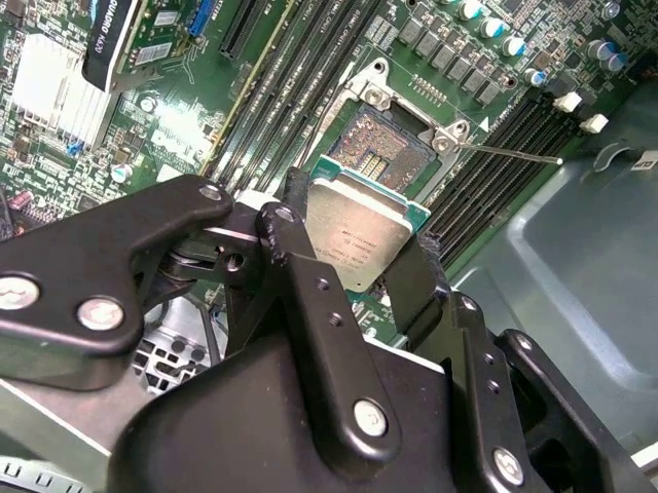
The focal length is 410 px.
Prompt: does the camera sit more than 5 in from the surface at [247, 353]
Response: No

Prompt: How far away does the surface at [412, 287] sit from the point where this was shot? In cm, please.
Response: About 14 cm

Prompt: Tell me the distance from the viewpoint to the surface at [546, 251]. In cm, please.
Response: About 22 cm

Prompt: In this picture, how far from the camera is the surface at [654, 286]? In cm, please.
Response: About 16 cm

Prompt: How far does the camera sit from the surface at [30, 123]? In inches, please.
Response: About 9 in

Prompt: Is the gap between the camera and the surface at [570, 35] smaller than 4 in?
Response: No

